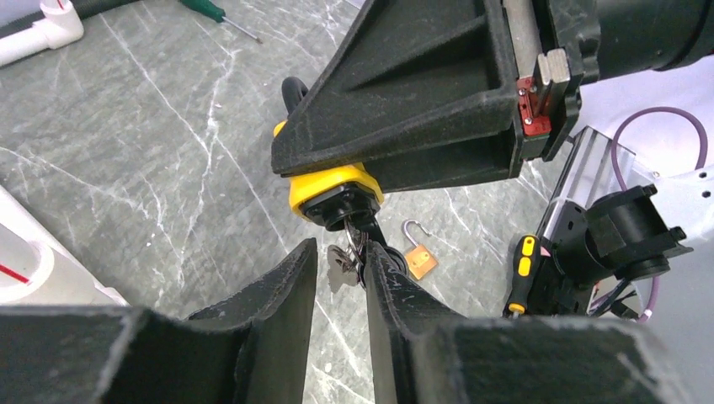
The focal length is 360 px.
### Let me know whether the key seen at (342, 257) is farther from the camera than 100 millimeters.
yes

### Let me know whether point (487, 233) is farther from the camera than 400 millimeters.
yes

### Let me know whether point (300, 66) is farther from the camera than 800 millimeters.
no

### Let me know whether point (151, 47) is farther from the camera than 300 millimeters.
yes

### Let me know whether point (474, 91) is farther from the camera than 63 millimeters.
yes

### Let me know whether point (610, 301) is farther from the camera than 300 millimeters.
yes

